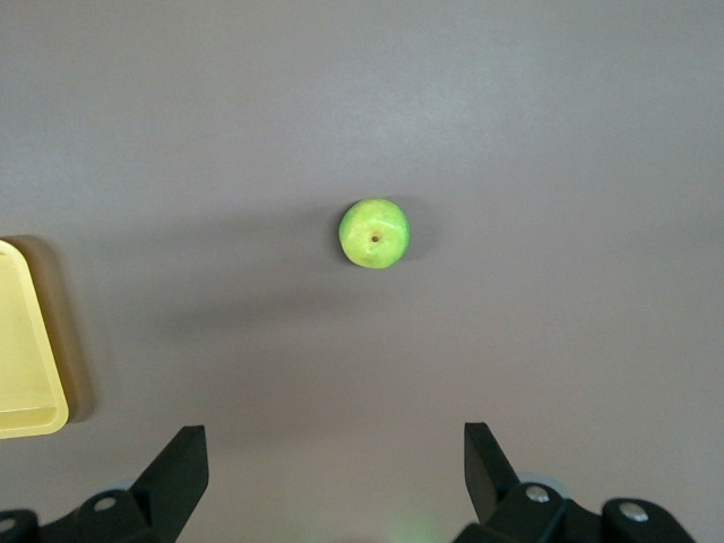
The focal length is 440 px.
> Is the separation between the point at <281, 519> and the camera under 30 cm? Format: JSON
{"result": false}
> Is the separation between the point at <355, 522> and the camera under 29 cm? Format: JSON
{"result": false}
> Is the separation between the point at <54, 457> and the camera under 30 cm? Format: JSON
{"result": false}
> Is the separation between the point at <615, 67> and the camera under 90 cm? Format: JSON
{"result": true}
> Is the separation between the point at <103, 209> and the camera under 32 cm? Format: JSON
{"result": false}
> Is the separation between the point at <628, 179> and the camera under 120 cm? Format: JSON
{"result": true}
